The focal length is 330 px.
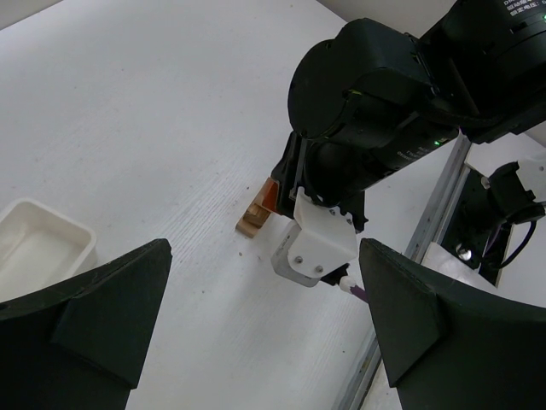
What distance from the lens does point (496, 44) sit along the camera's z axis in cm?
18.0

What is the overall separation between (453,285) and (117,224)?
425 millimetres

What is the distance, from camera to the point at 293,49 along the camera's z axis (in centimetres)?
64.5

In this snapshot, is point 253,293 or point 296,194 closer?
point 296,194

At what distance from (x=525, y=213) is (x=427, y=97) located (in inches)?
16.22

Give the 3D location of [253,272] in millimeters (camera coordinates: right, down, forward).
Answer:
(-29, 85, 453)

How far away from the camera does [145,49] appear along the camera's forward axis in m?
0.552

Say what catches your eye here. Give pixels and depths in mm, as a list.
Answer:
- white tray (38,243): 396 mm
- tan blocks (252,222): 458 mm
- wedge (270,195): 395 mm

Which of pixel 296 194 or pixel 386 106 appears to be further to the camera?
pixel 296 194

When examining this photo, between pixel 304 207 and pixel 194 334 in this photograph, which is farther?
pixel 194 334

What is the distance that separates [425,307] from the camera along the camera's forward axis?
0.270ft

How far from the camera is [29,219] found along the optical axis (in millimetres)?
376

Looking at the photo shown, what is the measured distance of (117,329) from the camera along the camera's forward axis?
0.329ft

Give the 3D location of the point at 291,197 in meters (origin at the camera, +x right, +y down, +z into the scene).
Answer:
(0.014, -0.010, 0.288)

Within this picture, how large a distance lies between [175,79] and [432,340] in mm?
564

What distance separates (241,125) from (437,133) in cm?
37.3

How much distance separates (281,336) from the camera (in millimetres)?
430

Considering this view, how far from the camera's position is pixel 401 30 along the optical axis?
0.723 m
